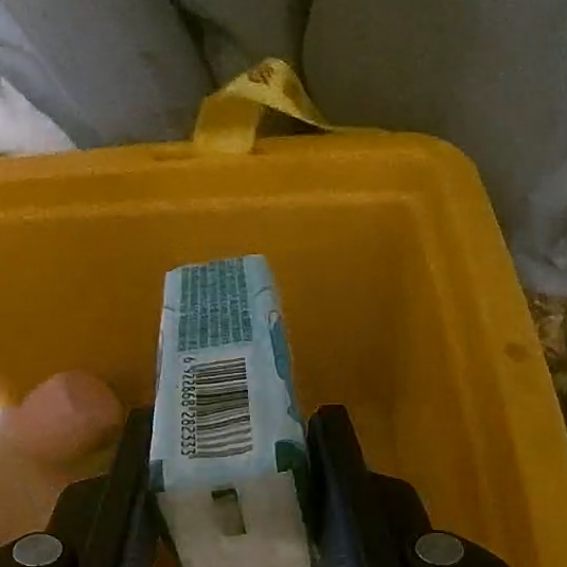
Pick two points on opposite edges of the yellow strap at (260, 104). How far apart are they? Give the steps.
True size ≈ 3.8 cm
Edges: (196, 122), (305, 92)
Apparent size = √((305 − 196)² + (122 − 92)²) = 113 px
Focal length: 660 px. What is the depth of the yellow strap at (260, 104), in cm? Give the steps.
Depth = focal length × true size / apparent size = 660 × 3.8 / 113 = 22.2 cm
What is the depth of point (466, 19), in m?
0.200
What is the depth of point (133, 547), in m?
0.083
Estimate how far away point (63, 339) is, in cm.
27.2
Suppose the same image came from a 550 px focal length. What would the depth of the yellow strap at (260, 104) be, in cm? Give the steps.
Depth = focal length × true size / apparent size = 550 × 3.8 / 113 = 18.5 cm
